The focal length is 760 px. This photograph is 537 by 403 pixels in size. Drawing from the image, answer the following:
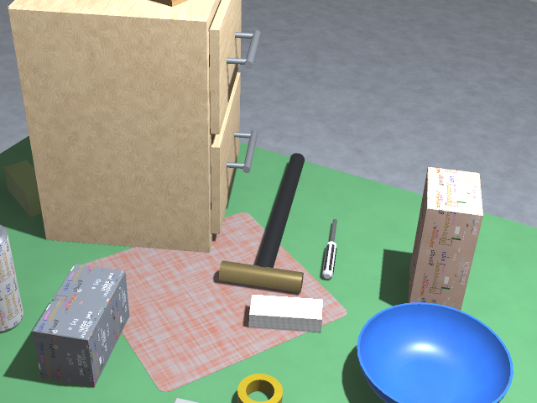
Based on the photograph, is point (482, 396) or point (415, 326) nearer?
point (482, 396)

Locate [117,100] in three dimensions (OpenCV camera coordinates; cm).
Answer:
(-18.8, -12.6, 95.1)

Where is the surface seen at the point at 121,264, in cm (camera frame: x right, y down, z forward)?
(-20.3, 8.7, 104.7)

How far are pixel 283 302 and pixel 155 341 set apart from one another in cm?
16.5

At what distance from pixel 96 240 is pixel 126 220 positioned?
6.1 centimetres

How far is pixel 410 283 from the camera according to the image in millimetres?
1001

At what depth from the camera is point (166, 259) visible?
105.9 cm

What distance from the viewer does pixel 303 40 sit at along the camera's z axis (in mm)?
3670

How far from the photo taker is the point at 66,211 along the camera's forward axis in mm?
1056

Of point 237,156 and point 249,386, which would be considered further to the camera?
point 237,156

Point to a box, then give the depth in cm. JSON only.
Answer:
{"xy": [445, 237], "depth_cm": 90.8}

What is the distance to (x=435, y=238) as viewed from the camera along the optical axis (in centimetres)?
91.2

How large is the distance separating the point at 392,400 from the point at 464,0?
12.425 ft

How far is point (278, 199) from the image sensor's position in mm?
1152

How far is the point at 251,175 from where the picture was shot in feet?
4.09

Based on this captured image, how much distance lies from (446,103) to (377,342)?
2407 millimetres

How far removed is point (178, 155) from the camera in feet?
3.25

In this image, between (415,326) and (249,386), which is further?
(415,326)
